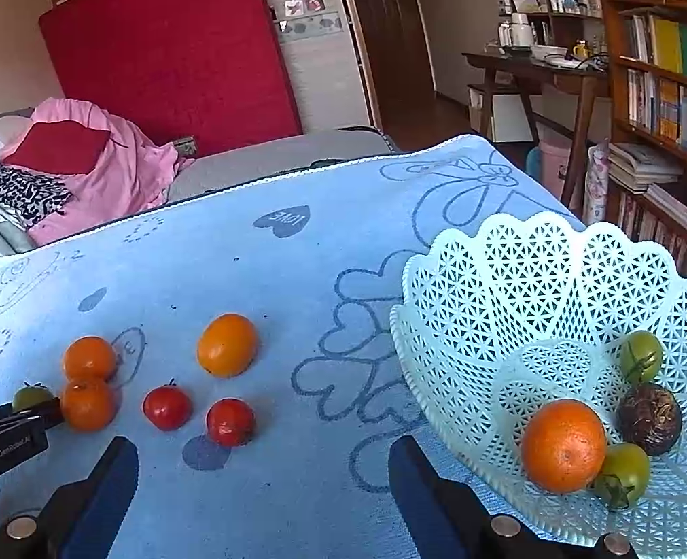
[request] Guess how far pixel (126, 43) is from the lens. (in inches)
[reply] Maybe 99.0 inches.
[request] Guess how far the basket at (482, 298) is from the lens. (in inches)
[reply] Maybe 9.4 inches.
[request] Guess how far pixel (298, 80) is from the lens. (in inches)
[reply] Maybe 119.5 inches.
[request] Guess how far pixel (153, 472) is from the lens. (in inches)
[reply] Maybe 7.8 inches.
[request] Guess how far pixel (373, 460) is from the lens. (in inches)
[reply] Maybe 7.5 inches.
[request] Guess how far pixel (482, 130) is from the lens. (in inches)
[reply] Maybe 102.8 inches.
